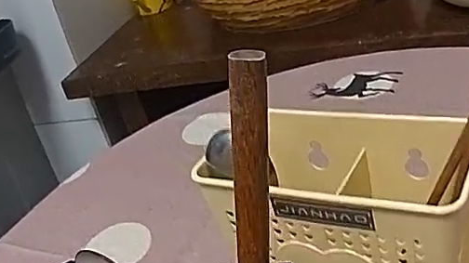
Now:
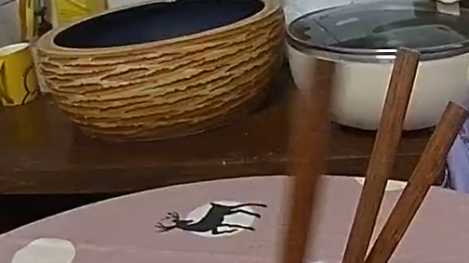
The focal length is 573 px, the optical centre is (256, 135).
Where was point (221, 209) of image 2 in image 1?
[363, 78]
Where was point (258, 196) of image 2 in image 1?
[394, 66]
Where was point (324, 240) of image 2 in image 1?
[457, 97]
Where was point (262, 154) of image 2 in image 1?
[393, 33]
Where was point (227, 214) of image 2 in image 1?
[369, 81]
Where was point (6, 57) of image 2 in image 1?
out of view
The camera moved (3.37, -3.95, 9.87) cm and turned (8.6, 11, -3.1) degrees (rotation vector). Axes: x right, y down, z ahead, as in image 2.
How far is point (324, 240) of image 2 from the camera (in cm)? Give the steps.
Match in image 1: (457, 97)
Lens distortion: too large to triangulate
Depth by eye ≈ 52.4 cm
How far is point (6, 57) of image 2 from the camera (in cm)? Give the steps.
Match in image 1: out of view, so can't triangulate
Depth by eye ≈ 98.3 cm
